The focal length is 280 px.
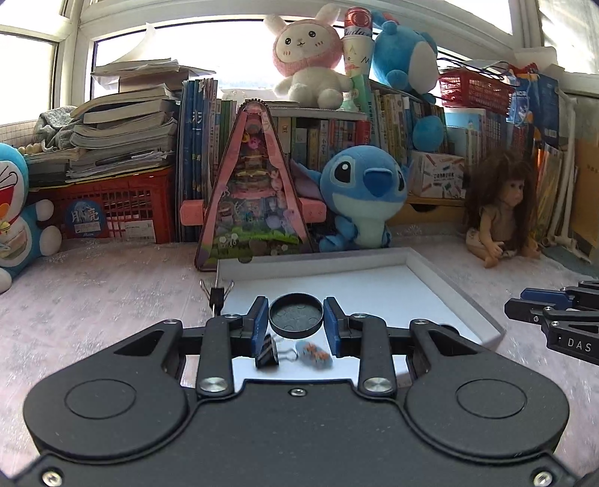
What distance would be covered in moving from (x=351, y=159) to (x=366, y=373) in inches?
14.96

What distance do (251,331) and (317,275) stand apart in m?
0.309

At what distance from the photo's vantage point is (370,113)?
50.8 centimetres

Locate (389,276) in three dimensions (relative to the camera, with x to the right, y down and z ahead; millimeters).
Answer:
(139, 61, 404)

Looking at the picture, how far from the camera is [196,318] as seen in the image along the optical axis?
296 millimetres

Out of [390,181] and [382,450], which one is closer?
[382,450]

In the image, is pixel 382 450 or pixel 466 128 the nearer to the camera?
pixel 382 450

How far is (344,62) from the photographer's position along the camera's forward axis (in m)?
0.524

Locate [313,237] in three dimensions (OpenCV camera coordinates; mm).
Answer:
(24, 2, 440)

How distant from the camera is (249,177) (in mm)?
385

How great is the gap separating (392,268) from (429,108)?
0.374 meters

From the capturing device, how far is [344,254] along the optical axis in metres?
0.409

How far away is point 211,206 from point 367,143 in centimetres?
30.4

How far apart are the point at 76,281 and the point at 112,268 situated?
66mm

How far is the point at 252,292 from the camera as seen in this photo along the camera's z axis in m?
0.354

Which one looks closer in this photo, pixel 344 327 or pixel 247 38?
pixel 344 327

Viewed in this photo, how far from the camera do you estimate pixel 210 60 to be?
55.5cm

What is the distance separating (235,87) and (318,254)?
1.487 feet

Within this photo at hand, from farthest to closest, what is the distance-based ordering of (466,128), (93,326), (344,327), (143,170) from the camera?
(466,128) > (143,170) > (93,326) > (344,327)

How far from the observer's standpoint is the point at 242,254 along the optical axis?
0.411m

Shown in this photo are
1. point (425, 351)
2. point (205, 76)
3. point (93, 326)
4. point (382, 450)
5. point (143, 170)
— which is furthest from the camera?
point (205, 76)

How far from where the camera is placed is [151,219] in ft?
1.466

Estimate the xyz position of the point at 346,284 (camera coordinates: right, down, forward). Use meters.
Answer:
(0.068, 0.068, 0.382)
